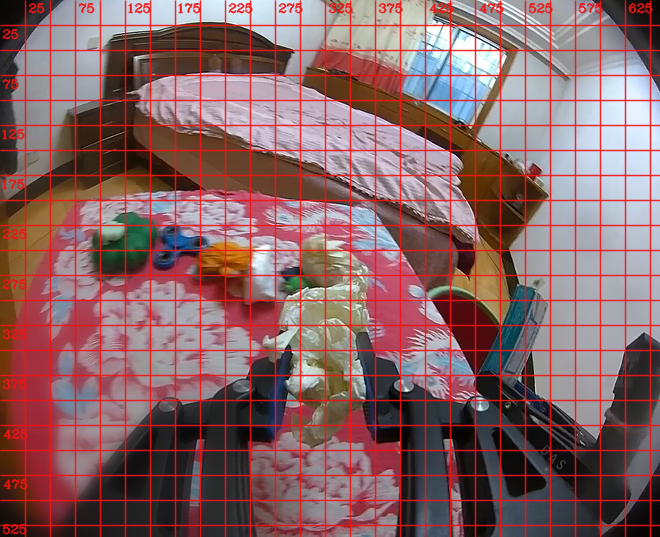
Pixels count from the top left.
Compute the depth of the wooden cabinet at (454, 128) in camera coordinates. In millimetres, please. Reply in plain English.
It's about 2313 millimetres away.
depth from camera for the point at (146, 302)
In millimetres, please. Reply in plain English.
About 213 millimetres from the camera.
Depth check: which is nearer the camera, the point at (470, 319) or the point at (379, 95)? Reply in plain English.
The point at (470, 319) is closer to the camera.
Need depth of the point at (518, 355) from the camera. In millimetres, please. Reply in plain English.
Depth: 151 millimetres.
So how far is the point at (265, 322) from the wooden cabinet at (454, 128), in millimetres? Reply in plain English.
Around 3094 millimetres.
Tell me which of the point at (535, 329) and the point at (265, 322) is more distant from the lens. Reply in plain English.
The point at (265, 322) is further.
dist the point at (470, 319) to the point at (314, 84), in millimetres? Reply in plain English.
roughly 3441 millimetres
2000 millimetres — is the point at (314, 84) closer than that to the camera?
No
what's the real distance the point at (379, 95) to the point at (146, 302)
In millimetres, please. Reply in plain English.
Best guess: 3243 millimetres.
